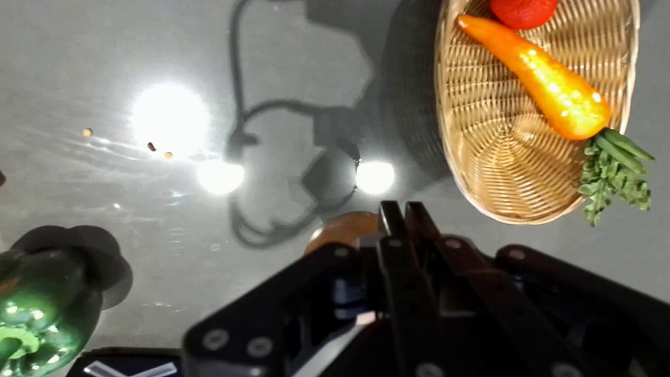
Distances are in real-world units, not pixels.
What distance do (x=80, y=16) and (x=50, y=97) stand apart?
61 mm

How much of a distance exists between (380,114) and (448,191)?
99mm

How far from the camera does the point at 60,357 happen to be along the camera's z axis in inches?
9.85

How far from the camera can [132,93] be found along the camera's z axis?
28.2 centimetres

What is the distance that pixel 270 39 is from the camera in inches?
11.42

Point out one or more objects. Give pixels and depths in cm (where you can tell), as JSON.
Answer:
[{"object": "orange carrot", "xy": [545, 78], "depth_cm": 29.3}, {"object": "pear", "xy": [341, 229]}]

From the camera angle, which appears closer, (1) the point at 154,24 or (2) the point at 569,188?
(1) the point at 154,24

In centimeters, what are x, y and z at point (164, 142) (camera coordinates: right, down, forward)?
(-13.2, -3.6, 29.6)

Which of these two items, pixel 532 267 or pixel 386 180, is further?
pixel 386 180

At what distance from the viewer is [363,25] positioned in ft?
0.984

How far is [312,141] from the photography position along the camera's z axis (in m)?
0.318

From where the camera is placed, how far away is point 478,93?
0.329 metres

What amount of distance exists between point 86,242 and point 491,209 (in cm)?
32.4

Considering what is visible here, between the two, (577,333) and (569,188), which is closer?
(577,333)

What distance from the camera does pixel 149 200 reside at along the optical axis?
306 millimetres

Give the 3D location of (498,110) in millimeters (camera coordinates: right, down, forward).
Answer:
(143, -68, 336)

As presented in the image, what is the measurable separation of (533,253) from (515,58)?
0.228 m

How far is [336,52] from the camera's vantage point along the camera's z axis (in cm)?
30.2
